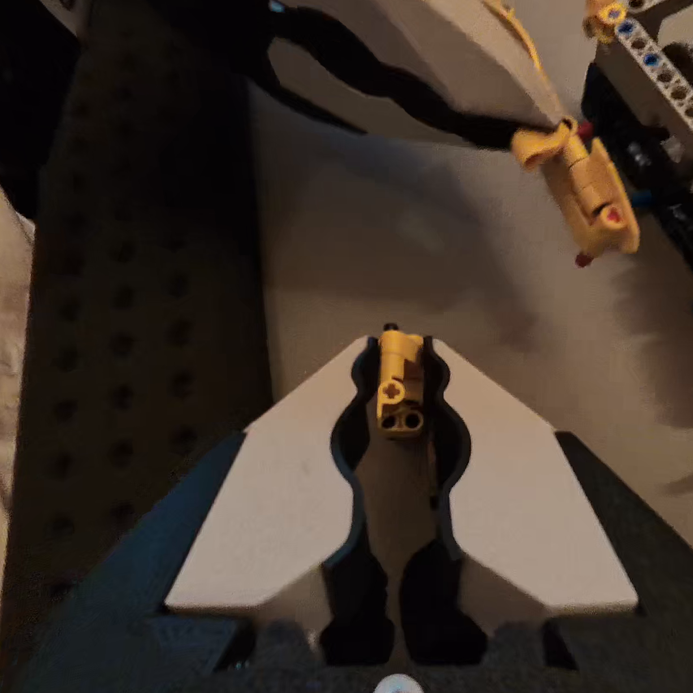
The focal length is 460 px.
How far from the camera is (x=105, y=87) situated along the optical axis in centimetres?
25.1

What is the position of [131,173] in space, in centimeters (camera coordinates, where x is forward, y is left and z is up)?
(22.4, 9.0, 7.3)

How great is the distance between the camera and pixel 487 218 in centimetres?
18.8

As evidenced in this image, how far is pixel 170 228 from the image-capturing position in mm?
207

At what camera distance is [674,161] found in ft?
0.480

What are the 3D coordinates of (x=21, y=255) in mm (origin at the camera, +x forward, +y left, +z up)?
(244, 148, 39)

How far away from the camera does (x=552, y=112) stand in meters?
0.120

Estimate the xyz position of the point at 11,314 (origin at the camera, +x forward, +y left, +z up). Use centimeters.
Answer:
(23.6, 15.0, 1.1)

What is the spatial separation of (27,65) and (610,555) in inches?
7.83

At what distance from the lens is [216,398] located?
0.172 metres

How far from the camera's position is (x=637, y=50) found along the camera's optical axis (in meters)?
0.147

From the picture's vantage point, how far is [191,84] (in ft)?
0.776

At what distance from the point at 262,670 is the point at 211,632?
0.012 m

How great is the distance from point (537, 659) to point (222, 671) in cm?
3.9

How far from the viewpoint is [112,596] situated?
6.6 centimetres
